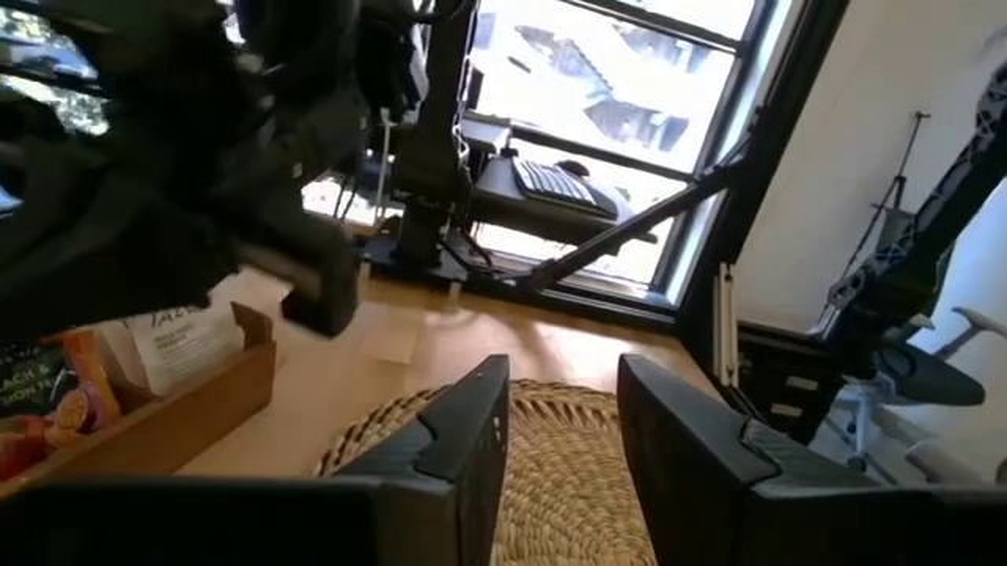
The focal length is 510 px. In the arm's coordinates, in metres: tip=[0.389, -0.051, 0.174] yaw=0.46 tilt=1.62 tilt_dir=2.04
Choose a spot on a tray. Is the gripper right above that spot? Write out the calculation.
Tray: at (560, 456)
Going straight down, the gripper lands: below the image
Gap right in the image ≈ 0.073 m
Gap up in the image ≈ 0.215 m
Image right, in the arm's axes = (cos(yaw), sin(yaw)) = (cos(0.46), sin(0.46)) = (0.896, 0.444)
Image up, in the arm's axes = (-sin(yaw), cos(yaw)) = (-0.444, 0.896)
Move = gap right · image right + gap up · image up = 0.073 · (0.896, 0.444) + 0.215 · (-0.444, 0.896) = (-0.030, 0.225) m
Target = tip + move = (0.389, -0.051) + (-0.030, 0.225) = (0.359, 0.174) m
Distance to move = √((-0.030)² + 0.225²) = 0.227 m
Lined up (within 0.02 m)? 0.227 ≥ 0.02, so no
